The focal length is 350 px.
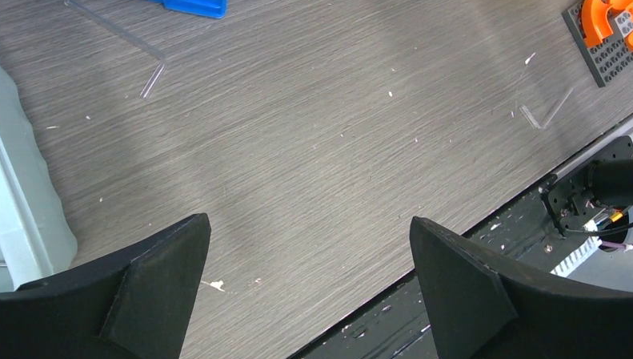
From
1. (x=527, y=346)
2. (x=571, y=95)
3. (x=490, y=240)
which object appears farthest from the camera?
(x=571, y=95)

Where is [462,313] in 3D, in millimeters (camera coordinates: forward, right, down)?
(97, 41, 38)

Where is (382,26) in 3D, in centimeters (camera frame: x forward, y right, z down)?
(40.3, 7.8, -18.0)

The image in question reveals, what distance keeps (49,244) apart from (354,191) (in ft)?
0.878

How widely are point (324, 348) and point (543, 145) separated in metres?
0.396

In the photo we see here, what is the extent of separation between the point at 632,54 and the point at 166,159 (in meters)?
0.692

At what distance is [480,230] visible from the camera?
1.414 ft

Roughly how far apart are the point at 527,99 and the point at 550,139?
66mm

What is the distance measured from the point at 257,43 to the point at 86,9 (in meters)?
0.154

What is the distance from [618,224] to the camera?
1.683 feet

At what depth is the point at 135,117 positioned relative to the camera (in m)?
0.311

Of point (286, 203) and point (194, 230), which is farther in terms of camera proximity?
point (286, 203)

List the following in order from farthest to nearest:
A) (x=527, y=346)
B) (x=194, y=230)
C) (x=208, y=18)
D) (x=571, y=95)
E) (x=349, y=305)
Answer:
(x=571, y=95), (x=349, y=305), (x=208, y=18), (x=194, y=230), (x=527, y=346)

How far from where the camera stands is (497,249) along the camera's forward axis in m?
0.436

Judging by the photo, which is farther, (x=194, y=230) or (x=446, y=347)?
(x=194, y=230)

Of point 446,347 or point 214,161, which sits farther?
point 214,161

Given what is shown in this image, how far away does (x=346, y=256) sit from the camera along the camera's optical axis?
0.370 metres

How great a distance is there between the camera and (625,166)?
44.4 centimetres

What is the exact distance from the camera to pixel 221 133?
1.100 feet

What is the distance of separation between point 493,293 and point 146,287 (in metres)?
0.088

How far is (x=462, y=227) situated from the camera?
16.62 inches

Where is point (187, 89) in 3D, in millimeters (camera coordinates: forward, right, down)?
(328, -123, -86)

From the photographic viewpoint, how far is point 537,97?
47.7 centimetres
